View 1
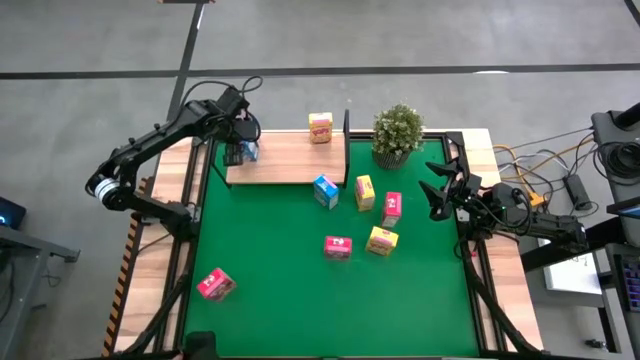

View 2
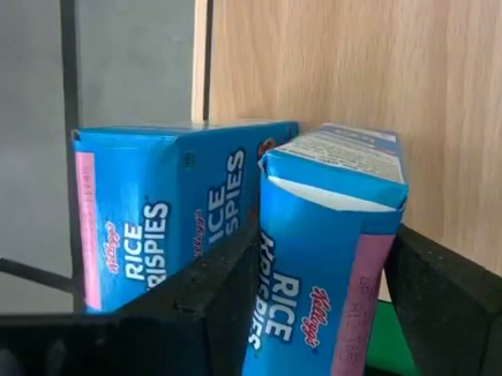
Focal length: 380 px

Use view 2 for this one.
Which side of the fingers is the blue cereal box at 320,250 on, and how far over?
Left by 0.2 centimetres
